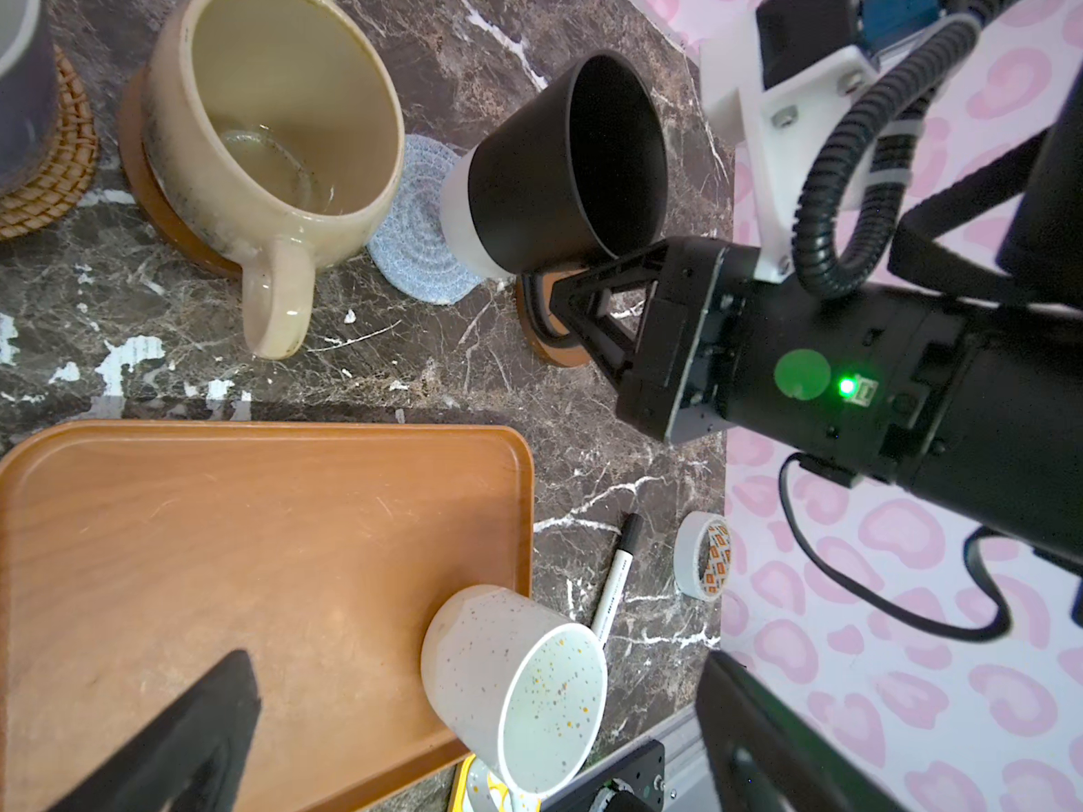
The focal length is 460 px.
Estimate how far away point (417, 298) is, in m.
0.314
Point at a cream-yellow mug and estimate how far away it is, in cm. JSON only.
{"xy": [271, 96], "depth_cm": 22.2}
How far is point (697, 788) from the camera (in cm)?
54.9
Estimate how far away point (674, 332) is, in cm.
15.6
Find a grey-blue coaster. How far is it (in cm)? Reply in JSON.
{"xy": [409, 251], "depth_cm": 30.7}
